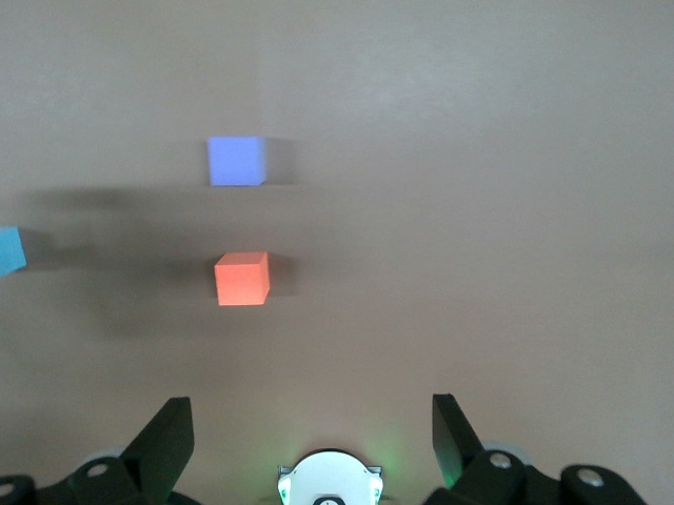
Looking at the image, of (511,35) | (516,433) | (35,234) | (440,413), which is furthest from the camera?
(516,433)

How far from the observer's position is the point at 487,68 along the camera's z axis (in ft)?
1.77

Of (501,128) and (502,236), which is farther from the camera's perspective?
(502,236)

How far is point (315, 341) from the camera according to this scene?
2.171ft

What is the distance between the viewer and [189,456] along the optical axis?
150mm

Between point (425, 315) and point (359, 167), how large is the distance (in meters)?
0.26

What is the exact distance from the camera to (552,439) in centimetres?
72.4

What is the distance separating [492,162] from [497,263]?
15.4cm

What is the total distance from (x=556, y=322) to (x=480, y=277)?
154mm

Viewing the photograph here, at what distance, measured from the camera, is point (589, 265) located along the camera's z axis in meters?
0.62

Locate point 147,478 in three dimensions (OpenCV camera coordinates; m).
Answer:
(-0.055, 0.064, 0.116)

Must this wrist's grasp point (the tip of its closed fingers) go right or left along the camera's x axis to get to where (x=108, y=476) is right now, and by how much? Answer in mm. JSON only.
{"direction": "left", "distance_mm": 47}

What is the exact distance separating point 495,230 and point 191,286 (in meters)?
0.47

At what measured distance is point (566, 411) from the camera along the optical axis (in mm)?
707

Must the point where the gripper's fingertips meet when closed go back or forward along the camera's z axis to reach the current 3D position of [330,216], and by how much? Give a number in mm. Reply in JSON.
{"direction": "forward", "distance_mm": 436}

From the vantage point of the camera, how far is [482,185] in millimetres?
587

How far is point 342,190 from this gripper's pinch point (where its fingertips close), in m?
0.45

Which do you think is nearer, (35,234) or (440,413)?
(440,413)

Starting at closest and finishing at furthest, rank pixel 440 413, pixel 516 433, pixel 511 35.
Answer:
1. pixel 440 413
2. pixel 511 35
3. pixel 516 433

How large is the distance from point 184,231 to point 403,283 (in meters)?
0.34

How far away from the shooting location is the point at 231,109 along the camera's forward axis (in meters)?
0.55

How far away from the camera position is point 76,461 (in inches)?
28.79

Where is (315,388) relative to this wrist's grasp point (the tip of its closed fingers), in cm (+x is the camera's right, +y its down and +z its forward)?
(-3.0, 16.8, 52.5)

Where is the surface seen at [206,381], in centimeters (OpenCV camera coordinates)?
(-22.3, 21.4, 68.2)

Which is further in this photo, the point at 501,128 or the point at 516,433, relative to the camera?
the point at 516,433

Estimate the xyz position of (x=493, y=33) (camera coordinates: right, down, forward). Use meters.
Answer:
(0.200, -0.289, 0.527)

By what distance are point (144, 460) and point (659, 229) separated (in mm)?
735
